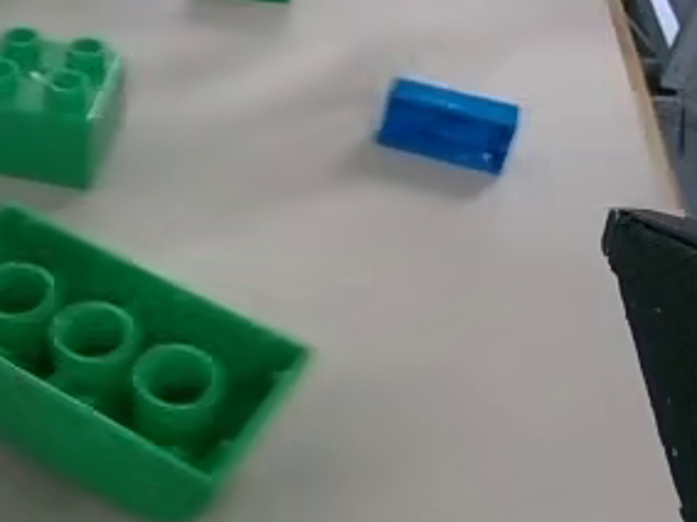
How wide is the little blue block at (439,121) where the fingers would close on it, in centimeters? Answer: 1.7 centimeters
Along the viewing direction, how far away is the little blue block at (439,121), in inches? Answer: 9.3 inches
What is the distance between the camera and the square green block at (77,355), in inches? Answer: 5.9 inches
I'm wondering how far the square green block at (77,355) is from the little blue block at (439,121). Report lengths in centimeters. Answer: 12.2 centimeters
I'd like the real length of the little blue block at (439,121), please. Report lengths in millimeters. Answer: 31 millimeters
